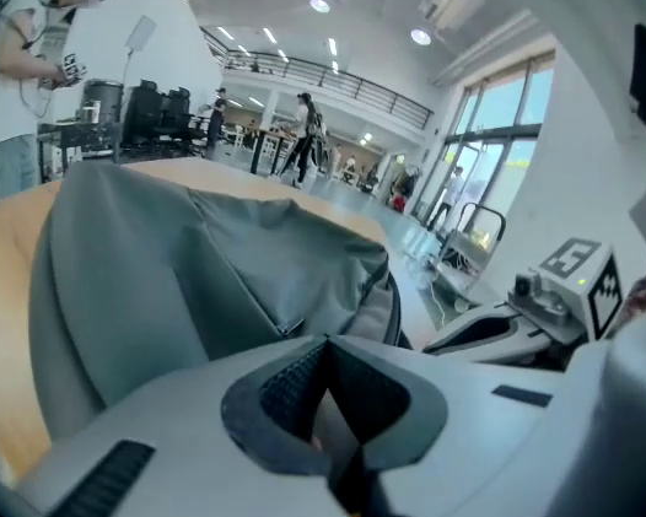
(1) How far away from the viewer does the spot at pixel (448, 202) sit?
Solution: Approximately 364.3 centimetres.
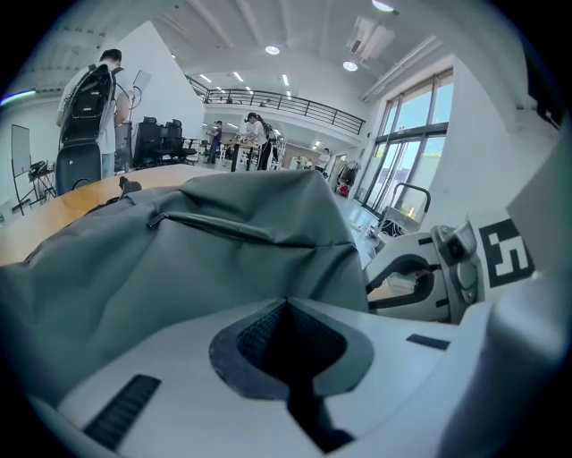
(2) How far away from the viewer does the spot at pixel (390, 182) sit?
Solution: Approximately 315.8 centimetres.
